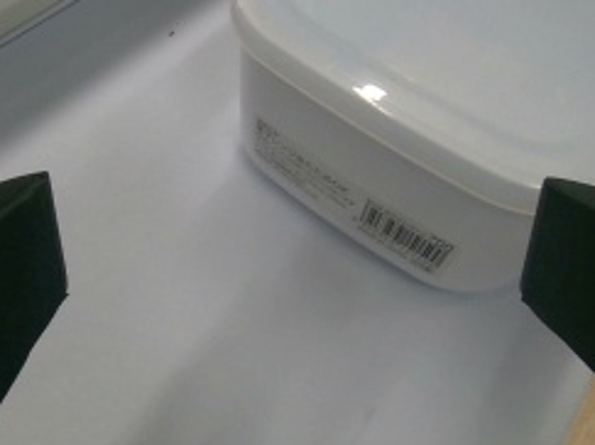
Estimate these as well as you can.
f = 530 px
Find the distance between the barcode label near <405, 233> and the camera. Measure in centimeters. Approx. 15.3 cm
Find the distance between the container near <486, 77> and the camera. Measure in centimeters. Approx. 13.5 cm
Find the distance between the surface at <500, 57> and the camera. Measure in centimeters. Approx. 13.9 cm
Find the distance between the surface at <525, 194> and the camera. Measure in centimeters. Approx. 11.8 cm
